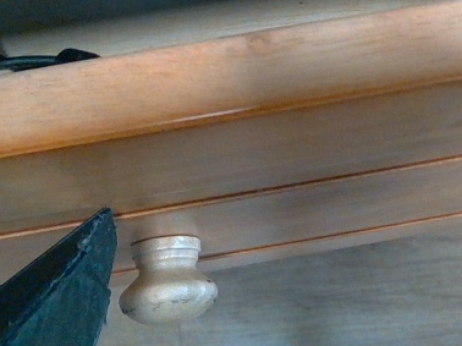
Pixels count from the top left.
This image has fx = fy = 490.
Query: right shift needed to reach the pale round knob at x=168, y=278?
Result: No
